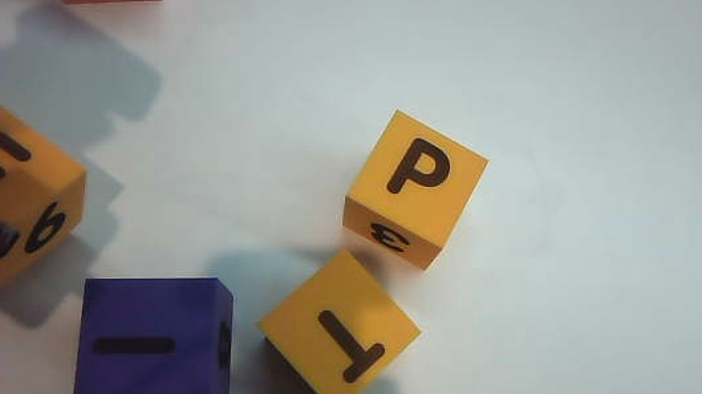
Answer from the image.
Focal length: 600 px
Prompt: In image coordinates where x increases rightward, what sign, negative or positive, does the horizontal displacement from the yellow block located at 339,329 to the purple block located at 157,336 have?
Response: Negative.

Prompt: When the wrist drifts left in the image from above the purple block located at 157,336, is it going away from or toward the yellow block located at 339,329?
Response: Away from.

